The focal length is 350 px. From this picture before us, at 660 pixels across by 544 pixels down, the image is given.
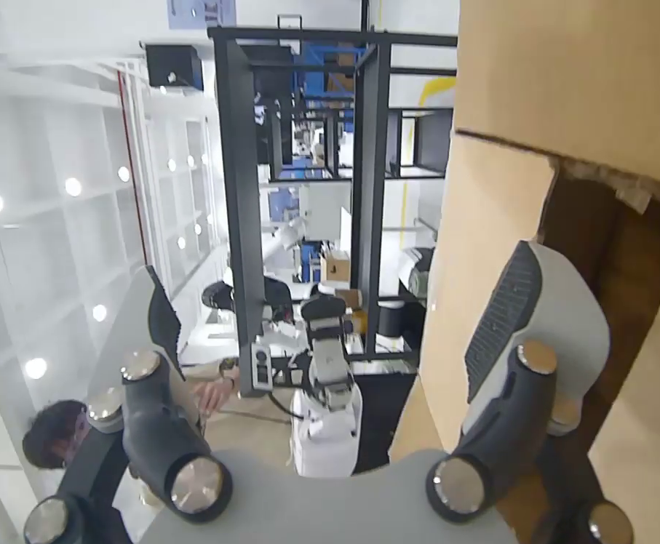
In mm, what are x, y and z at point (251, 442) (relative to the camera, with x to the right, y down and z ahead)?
(-207, 446, 962)

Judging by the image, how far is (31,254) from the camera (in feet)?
13.101

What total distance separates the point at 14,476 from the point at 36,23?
412.8 centimetres

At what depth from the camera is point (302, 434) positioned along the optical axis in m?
0.595

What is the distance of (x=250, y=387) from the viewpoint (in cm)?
45.0

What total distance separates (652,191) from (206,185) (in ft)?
21.027

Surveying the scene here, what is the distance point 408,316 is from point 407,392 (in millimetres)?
516

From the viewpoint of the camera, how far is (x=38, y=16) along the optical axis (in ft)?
9.574

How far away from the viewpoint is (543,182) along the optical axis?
0.462ft

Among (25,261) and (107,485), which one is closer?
(107,485)

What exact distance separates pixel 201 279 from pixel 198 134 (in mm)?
2449

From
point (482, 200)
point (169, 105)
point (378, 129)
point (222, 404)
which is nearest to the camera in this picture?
point (482, 200)

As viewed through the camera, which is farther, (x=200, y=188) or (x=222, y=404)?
(x=200, y=188)

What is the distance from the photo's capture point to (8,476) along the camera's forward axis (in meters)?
3.278

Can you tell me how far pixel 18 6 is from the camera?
2865 mm

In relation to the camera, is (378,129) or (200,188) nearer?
(378,129)

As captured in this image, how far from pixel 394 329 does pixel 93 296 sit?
16.036 ft

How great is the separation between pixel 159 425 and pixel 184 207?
6434 mm

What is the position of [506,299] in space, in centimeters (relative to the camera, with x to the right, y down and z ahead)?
(4.5, 0.8, 9.0)

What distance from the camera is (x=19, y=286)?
383.8cm

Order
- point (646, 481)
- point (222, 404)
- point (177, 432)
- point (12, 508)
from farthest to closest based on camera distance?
point (12, 508)
point (222, 404)
point (646, 481)
point (177, 432)

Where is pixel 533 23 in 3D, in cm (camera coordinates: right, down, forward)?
(7.9, -9.5, 12.1)

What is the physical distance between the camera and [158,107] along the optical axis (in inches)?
200.48
